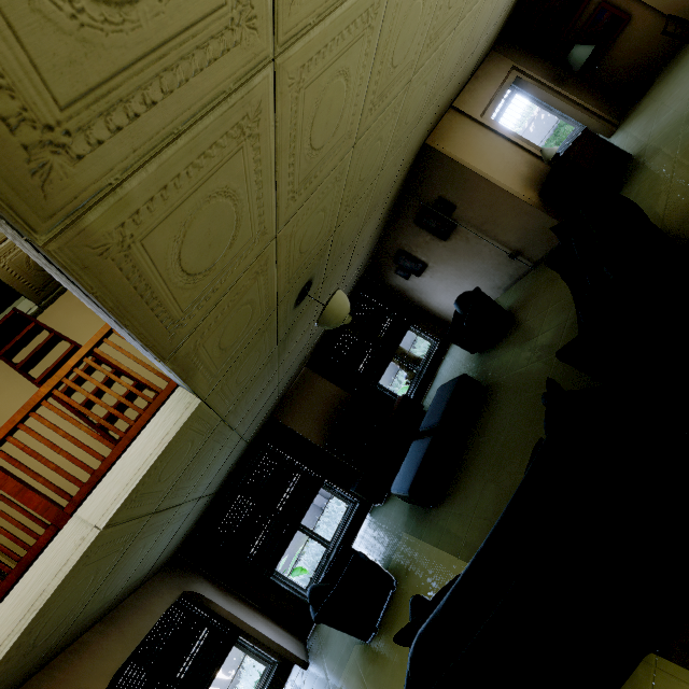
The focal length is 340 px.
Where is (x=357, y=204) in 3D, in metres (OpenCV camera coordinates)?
(0.14, -1.51, 3.70)

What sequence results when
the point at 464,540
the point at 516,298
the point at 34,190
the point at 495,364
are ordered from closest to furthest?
the point at 34,190, the point at 464,540, the point at 495,364, the point at 516,298

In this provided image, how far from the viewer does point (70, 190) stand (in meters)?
0.83

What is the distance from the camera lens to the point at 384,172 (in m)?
4.06

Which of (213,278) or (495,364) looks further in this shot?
(495,364)

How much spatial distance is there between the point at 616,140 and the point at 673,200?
11.8ft

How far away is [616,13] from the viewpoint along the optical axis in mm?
5922

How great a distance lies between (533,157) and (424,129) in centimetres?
220

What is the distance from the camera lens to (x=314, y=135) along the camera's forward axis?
1852mm

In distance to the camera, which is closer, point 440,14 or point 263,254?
point 263,254

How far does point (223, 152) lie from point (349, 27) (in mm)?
922

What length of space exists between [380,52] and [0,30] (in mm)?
2035

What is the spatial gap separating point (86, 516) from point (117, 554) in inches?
37.0

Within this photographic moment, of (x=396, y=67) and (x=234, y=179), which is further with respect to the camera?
(x=396, y=67)

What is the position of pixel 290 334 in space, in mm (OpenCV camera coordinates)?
(-681, -128, 4316)

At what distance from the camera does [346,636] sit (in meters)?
4.86

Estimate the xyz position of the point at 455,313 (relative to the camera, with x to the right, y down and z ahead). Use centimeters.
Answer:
(215, -59, 666)

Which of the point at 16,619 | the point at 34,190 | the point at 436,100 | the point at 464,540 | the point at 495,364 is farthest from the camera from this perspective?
the point at 495,364

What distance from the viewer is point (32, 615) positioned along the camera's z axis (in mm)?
2033

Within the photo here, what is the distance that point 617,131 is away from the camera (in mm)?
6328

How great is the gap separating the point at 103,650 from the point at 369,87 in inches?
207

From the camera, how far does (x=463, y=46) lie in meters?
4.12

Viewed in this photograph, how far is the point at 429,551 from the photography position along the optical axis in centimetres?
411
